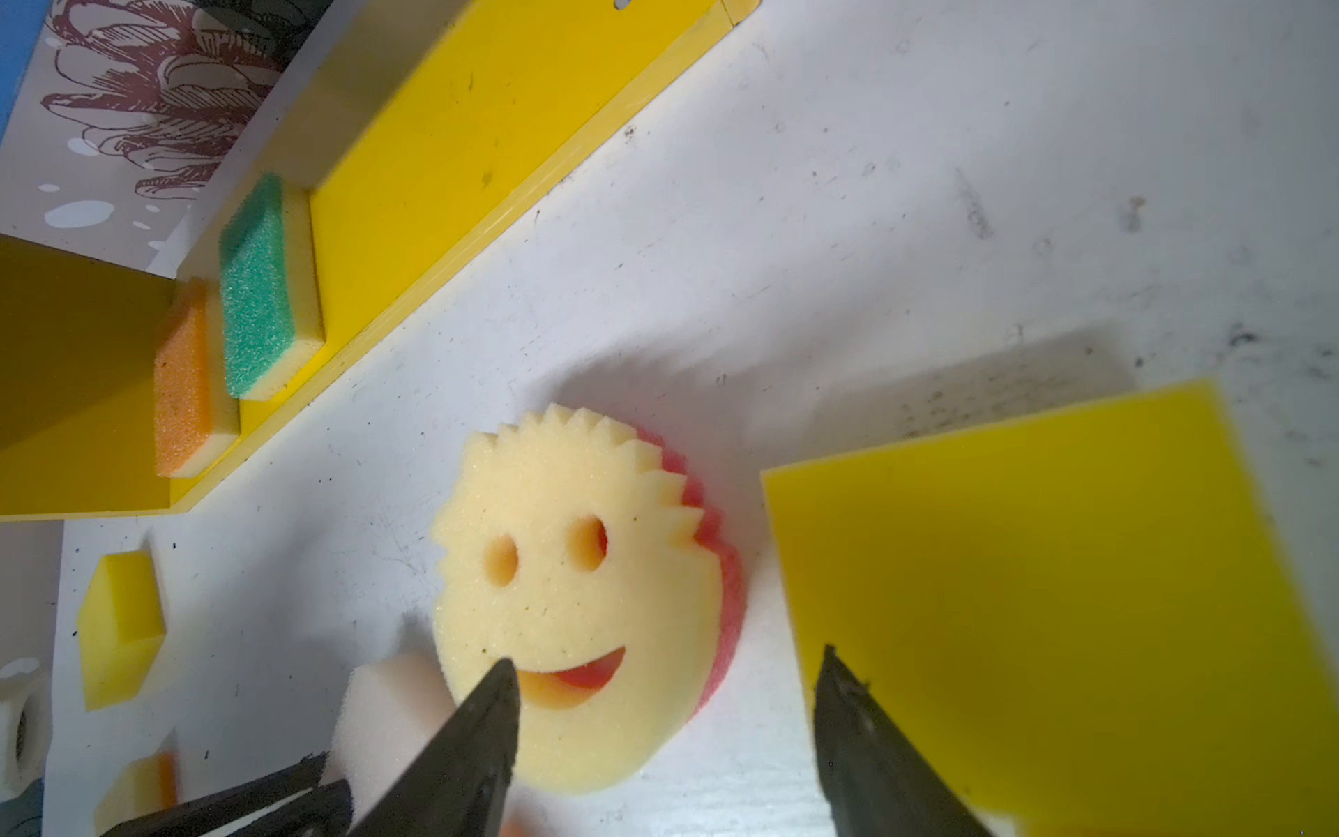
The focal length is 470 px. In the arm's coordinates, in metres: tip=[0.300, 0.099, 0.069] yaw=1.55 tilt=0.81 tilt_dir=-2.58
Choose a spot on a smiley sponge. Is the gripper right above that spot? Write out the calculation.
Smiley sponge: pixel (573, 601)
Spot straight below the gripper: (721, 642)
Gap right in the picture ≈ -0.041 m
Gap up in the picture ≈ 0.007 m
Picture right, in the arm's axes = (cos(yaw), sin(yaw)) = (cos(1.55), sin(1.55)) = (0.021, 1.000)
Picture up, in the arm's axes = (-sin(yaw), cos(yaw)) = (-1.000, 0.021)
Move = gap right × picture right + gap up × picture up = -0.041 × (0.021, 1.000) + 0.007 × (-1.000, 0.021) = (-0.008, -0.041) m
New position = tip + move = (0.300, 0.099) + (-0.008, -0.041) = (0.292, 0.058) m
Distance to move = √((-0.008)² + (-0.041)²) = 0.042 m
Lined up (within 0.02 m)? 0.042 ≥ 0.02, so no
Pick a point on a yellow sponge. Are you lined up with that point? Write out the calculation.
Yellow sponge: pixel (1016, 615)
Spot straight below the gripper: (721, 642)
Gap right in the picture ≈ 0.063 m
Gap up in the picture ≈ 0.012 m
Picture right, in the arm's axes = (cos(yaw), sin(yaw)) = (cos(1.55), sin(1.55)) = (0.021, 1.000)
Picture up, in the arm's axes = (-sin(yaw), cos(yaw)) = (-1.000, 0.021)
Move = gap right × picture right + gap up × picture up = 0.063 × (0.021, 1.000) + 0.012 × (-1.000, 0.021) = (-0.011, 0.063) m
New position = tip + move = (0.300, 0.099) + (-0.011, 0.063) = (0.289, 0.162) m
Distance to move = √((-0.011)² + 0.063²) = 0.064 m
Lined up (within 0.02 m)? 0.064 ≥ 0.02, so no
